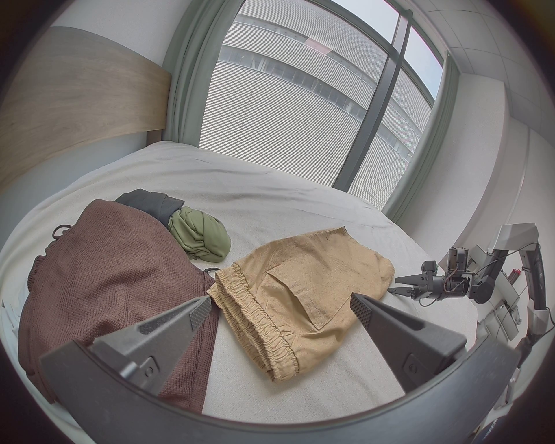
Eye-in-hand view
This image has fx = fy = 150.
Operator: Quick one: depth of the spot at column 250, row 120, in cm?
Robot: 98.9 centimeters
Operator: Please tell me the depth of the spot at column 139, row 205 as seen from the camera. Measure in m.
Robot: 0.203 meters
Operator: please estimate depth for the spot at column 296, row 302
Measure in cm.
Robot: 19.1 centimeters
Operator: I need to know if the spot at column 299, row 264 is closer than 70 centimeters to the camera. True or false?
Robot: True
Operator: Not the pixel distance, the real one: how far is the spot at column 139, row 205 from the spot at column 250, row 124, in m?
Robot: 1.073 meters
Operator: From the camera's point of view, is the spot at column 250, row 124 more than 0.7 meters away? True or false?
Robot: True
